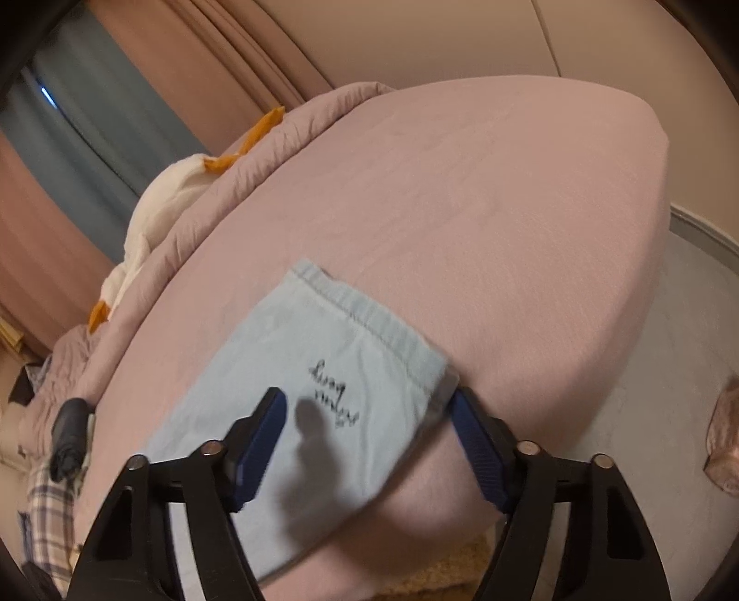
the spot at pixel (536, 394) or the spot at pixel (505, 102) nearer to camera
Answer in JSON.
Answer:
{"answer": "spot at pixel (536, 394)"}
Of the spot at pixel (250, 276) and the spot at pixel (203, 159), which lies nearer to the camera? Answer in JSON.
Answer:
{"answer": "spot at pixel (250, 276)"}
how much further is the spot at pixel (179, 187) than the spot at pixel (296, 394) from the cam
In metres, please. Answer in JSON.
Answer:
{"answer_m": 0.461}
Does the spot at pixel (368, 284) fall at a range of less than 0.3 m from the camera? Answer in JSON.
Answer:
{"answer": true}
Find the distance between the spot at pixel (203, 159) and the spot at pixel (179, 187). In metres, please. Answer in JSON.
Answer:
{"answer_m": 0.103}
